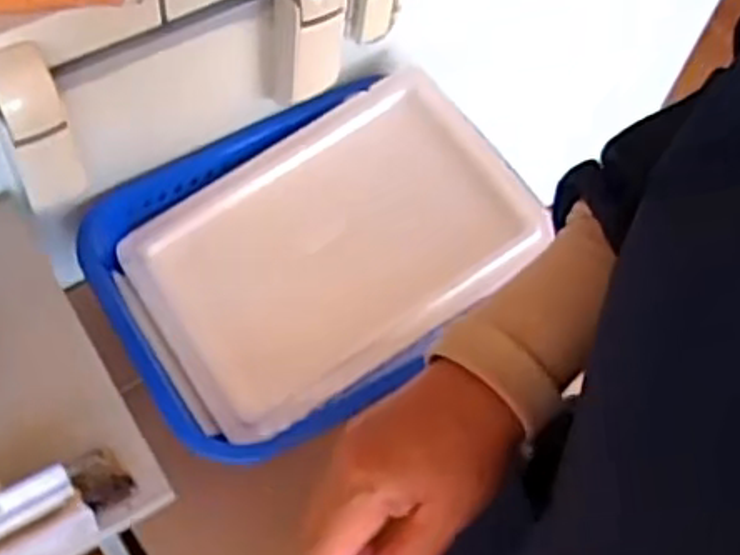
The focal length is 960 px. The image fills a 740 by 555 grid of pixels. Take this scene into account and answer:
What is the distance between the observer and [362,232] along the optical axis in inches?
34.41

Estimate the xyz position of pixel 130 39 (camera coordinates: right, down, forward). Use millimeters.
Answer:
(-188, -188, 740)

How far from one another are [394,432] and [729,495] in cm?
18.3

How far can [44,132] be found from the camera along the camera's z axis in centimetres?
70.7

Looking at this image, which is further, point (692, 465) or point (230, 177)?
point (230, 177)

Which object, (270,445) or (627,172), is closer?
(627,172)

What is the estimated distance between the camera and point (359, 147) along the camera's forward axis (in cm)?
90.8

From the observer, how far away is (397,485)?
407 mm

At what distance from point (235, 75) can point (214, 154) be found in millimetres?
83

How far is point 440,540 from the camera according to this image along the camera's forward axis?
0.416 m

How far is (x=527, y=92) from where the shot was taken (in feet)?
4.084

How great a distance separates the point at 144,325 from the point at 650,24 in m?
0.791

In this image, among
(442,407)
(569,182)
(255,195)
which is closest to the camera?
(442,407)

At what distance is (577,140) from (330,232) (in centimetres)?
61.8

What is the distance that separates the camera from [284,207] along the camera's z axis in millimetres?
879

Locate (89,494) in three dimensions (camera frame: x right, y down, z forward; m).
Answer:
(-0.198, 0.153, 0.670)

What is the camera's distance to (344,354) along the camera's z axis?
2.758 feet

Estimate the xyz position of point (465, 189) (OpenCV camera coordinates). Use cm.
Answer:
(8.9, -8.2, 89.2)

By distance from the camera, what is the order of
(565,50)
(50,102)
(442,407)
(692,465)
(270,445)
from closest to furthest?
(692,465) → (442,407) → (50,102) → (270,445) → (565,50)

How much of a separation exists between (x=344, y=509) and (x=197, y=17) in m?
0.496

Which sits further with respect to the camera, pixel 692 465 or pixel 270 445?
pixel 270 445

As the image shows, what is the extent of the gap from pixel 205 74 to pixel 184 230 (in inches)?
5.70

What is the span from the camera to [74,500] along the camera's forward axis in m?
0.628
